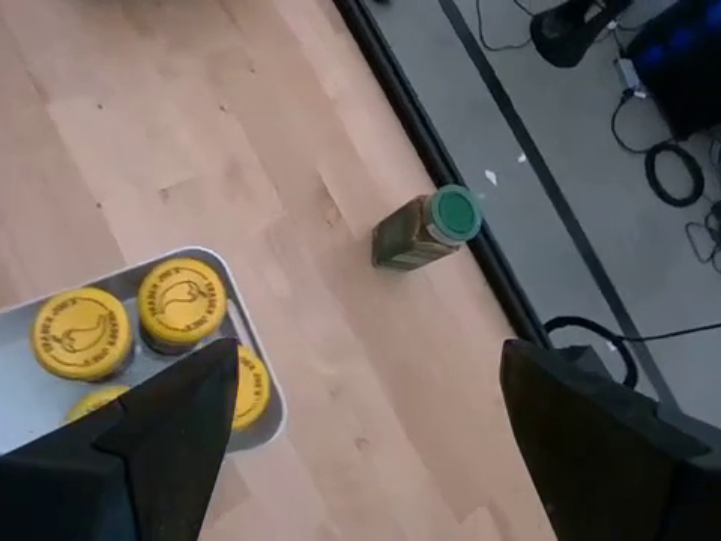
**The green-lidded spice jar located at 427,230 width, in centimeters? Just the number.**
5.2

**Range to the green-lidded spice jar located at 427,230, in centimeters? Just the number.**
37.0

